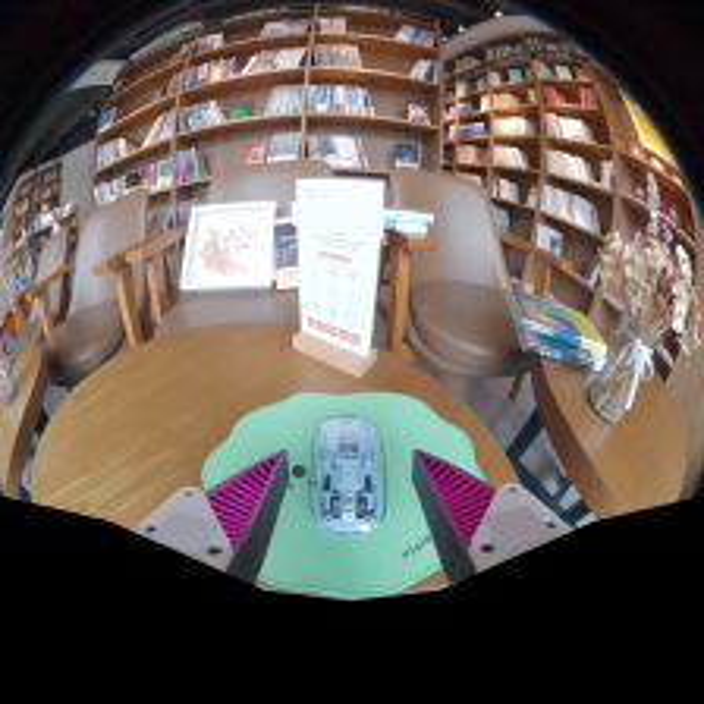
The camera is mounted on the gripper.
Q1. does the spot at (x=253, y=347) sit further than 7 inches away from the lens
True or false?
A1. True

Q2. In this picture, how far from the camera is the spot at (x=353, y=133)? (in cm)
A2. 148.8 centimetres

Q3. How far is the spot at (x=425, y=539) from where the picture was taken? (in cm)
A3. 17.2 centimetres

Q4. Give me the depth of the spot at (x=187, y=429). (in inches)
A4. 9.5 inches

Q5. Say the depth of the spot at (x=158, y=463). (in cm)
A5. 20.0 centimetres

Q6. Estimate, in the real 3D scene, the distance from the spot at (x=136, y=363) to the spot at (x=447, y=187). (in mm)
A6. 1069 millimetres

